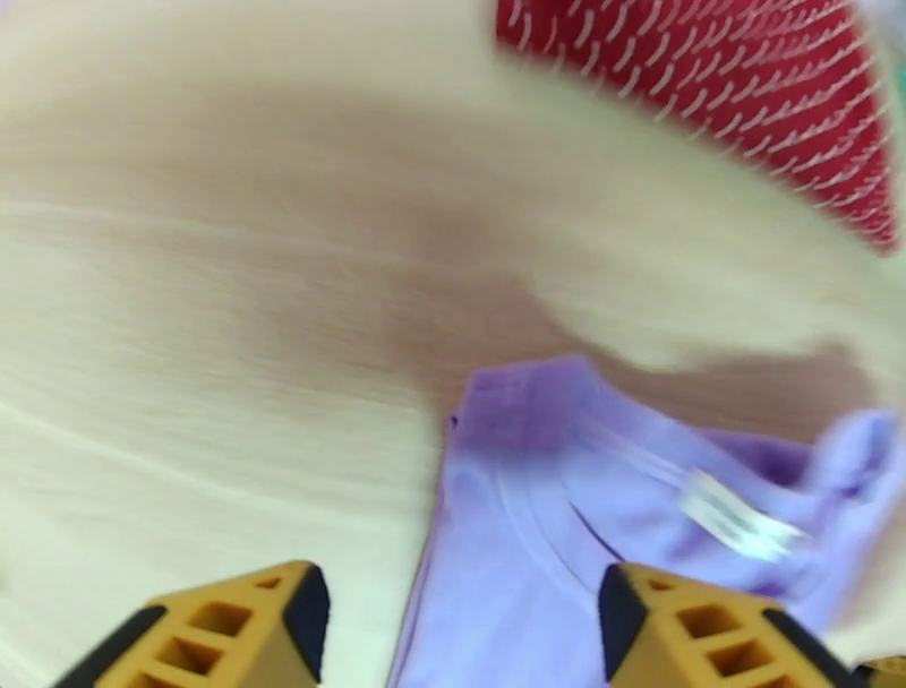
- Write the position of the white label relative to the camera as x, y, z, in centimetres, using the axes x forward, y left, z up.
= (15.0, -11.2, -6.8)
